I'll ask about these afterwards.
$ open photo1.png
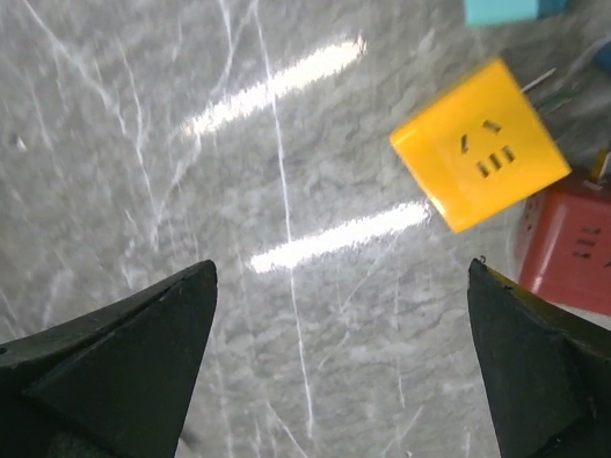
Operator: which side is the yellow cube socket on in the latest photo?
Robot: Right.
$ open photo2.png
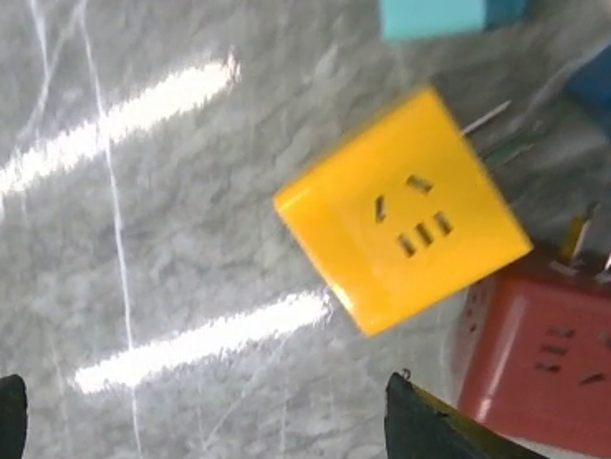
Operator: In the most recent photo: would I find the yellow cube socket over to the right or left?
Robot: Right.
